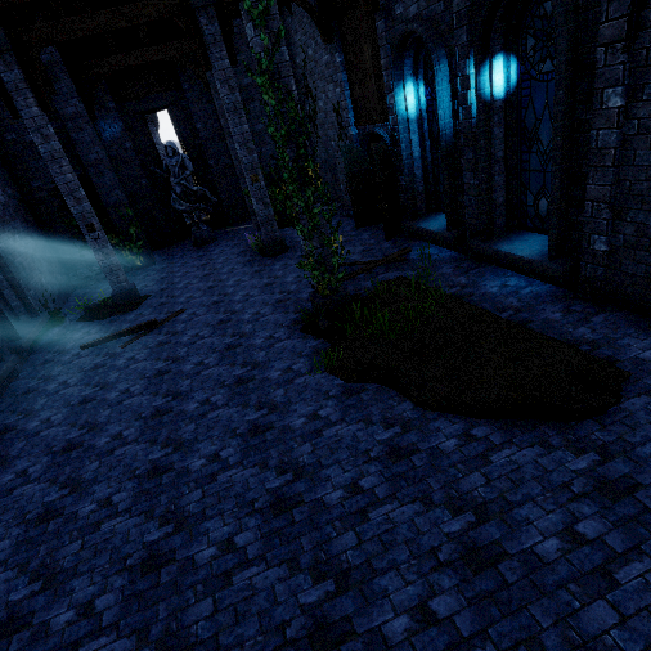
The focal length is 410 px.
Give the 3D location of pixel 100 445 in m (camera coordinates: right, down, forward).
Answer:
(-3.63, 1.96, 6.46)

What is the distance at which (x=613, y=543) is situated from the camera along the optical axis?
344 cm

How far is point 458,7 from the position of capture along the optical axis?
7.62 m

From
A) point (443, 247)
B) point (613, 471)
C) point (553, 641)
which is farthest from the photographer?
point (443, 247)

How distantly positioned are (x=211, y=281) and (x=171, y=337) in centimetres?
372

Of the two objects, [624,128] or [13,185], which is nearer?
[624,128]

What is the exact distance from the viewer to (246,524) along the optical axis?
176 inches

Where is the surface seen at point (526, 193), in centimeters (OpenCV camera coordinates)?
(384, -249, 813)

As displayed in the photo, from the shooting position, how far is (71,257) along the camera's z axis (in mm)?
16159

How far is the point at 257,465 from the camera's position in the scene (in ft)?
17.2

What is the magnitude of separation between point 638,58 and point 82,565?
29.1ft

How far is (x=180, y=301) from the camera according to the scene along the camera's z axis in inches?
472

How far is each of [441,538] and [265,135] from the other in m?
16.7

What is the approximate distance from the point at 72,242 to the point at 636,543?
60.3 ft

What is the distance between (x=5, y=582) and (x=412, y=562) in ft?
15.1

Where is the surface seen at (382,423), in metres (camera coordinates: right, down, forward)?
(0.76, 1.33, 5.42)

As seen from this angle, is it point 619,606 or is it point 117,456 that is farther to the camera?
point 117,456

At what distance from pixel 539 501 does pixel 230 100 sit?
40.2ft

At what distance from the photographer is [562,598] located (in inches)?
124

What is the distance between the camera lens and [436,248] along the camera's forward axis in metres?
10.8

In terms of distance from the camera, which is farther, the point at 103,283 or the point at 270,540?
the point at 103,283

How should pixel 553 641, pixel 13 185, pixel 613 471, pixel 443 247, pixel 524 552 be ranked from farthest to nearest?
pixel 13 185
pixel 443 247
pixel 613 471
pixel 524 552
pixel 553 641

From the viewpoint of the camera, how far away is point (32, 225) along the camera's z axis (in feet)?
48.7
